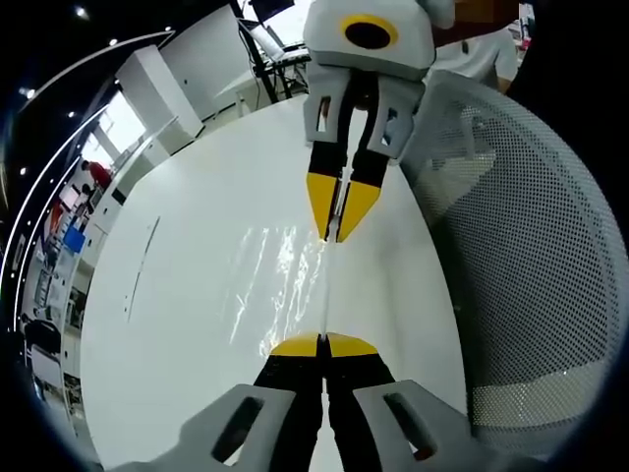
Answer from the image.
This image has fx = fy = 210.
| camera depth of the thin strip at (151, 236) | 42.0 centimeters |
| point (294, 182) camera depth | 34.5 centimeters |
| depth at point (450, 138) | 20.4 centimeters |
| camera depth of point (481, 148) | 16.6 centimeters |
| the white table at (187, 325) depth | 24.8 centimeters |
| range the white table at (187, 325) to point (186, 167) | 56.3 centimeters |
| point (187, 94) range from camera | 316.8 centimeters |
